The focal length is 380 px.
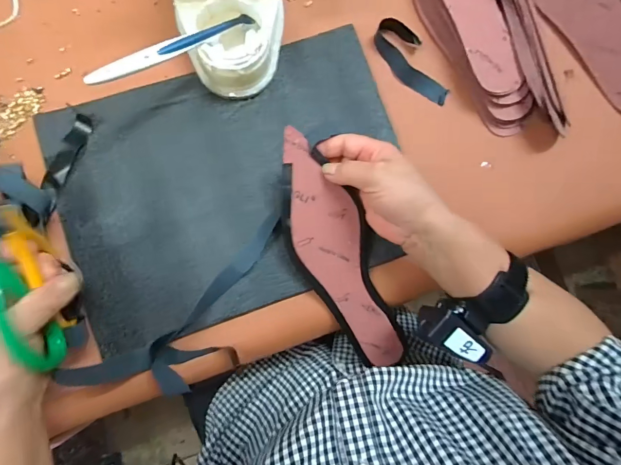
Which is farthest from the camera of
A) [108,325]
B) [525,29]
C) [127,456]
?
[127,456]

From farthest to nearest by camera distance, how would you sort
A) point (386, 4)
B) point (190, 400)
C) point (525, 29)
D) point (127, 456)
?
1. point (127, 456)
2. point (190, 400)
3. point (386, 4)
4. point (525, 29)

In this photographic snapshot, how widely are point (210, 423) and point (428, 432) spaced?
0.992 feet

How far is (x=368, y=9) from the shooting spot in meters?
0.420

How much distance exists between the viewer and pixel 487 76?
0.388 metres

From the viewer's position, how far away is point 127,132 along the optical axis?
14.69 inches

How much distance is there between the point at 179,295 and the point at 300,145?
0.585 ft

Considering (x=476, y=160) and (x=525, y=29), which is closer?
(x=525, y=29)

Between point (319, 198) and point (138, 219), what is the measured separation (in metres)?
0.176

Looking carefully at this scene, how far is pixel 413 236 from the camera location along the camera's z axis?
0.312m

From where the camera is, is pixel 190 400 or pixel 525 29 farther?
pixel 190 400

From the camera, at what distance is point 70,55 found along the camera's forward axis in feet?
1.269

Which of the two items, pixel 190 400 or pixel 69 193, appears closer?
pixel 69 193

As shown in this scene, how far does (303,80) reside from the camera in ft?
1.285

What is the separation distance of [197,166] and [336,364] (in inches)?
10.10

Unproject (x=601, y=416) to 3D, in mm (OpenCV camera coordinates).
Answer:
(197, 125, 256)

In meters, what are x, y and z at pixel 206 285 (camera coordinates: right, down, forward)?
(-0.097, 0.049, 0.352)

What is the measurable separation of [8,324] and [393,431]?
0.279 m

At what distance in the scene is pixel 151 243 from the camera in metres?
0.360

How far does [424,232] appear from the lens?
11.91 inches

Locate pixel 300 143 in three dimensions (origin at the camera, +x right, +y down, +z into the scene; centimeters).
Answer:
(-0.9, -7.6, 32.4)

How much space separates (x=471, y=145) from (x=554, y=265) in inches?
36.47

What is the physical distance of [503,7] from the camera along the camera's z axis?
1.269 feet
